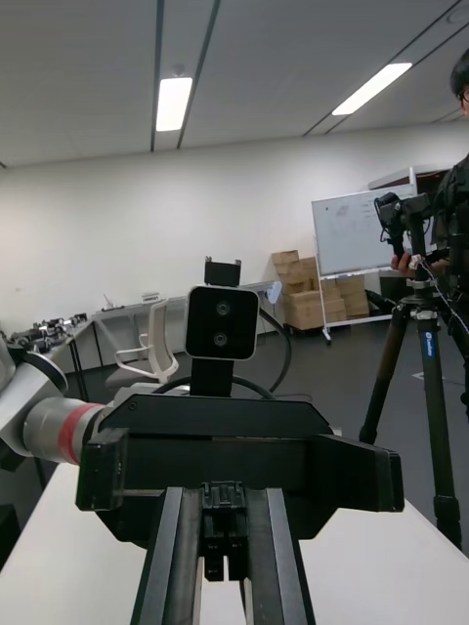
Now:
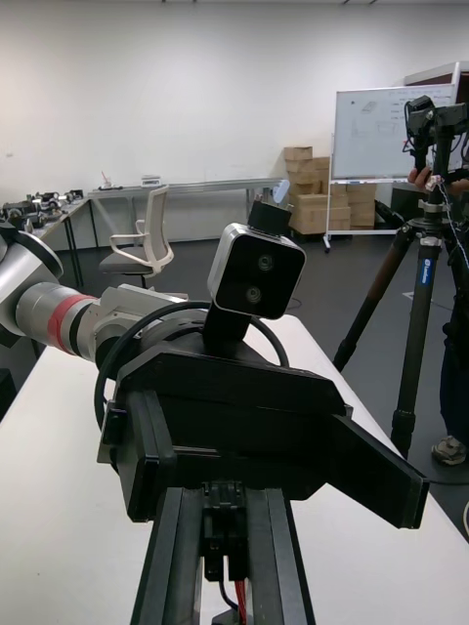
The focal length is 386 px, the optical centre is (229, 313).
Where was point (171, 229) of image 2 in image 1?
[174, 341]
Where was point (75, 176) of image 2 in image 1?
[79, 301]
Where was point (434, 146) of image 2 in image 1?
[408, 232]
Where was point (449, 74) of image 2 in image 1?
[406, 177]
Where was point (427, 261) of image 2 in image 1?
[428, 334]
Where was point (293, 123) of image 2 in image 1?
[276, 232]
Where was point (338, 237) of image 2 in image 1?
[337, 329]
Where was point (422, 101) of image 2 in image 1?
[388, 196]
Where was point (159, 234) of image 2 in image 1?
[163, 346]
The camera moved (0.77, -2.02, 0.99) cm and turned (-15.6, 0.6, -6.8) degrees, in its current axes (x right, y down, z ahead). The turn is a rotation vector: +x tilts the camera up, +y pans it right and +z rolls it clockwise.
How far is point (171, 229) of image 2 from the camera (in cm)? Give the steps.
In image 1: (174, 341)
Lens distortion: small
With the camera's turn undone = (174, 341) rotated by (15.6, -0.6, 6.8) degrees = (172, 228)
Disparity in x = 172 − 171 = 1 px, too small to triangulate
Depth ≈ 492.9 cm
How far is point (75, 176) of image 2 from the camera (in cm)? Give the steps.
In image 1: (79, 301)
Lens distortion: small
With the camera's turn undone = (79, 301) rotated by (15.6, -0.6, 6.8) degrees = (75, 173)
Disparity in y = 173 − 176 = -3 px, too small to triangulate
Depth ≈ 443.4 cm
